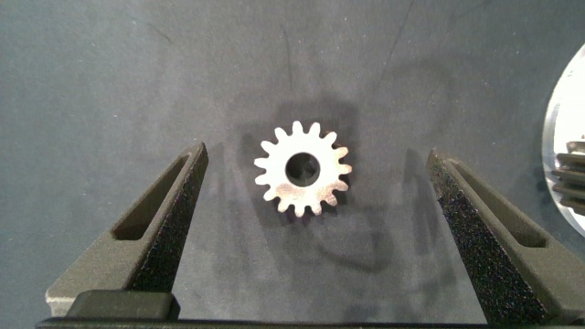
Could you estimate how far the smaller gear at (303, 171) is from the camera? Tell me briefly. The smaller gear at (303, 171) has a depth from the camera of 15.5cm.
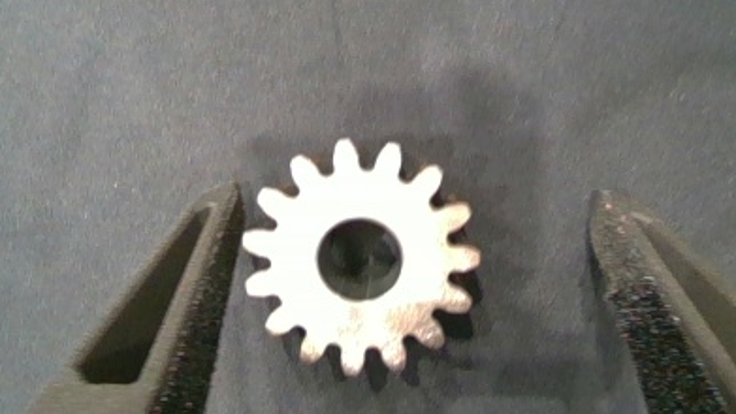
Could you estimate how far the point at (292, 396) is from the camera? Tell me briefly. The point at (292, 396) has a depth from the camera of 13.9cm.
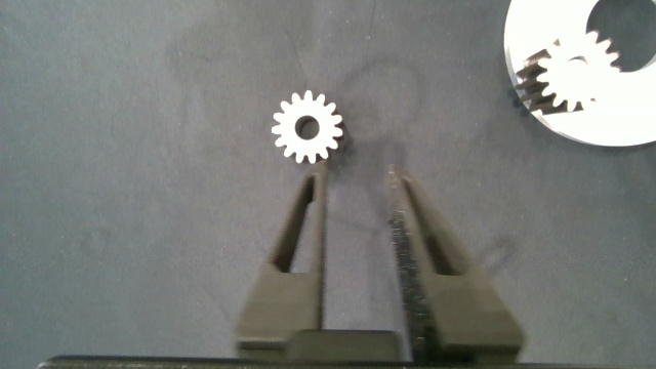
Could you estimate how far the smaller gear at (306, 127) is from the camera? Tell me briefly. The smaller gear at (306, 127) has a depth from the camera of 21.7cm.
